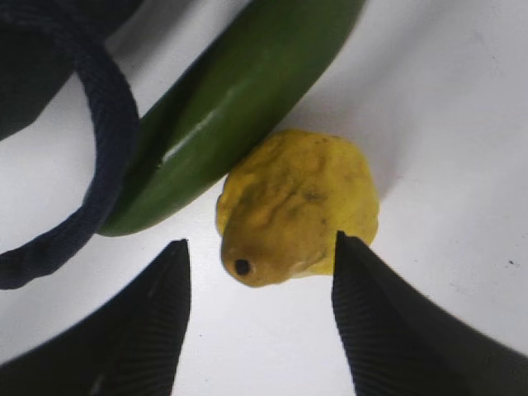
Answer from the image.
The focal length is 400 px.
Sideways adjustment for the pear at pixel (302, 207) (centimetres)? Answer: 1.6 cm to the right
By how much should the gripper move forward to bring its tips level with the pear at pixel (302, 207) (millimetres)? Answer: 32 mm
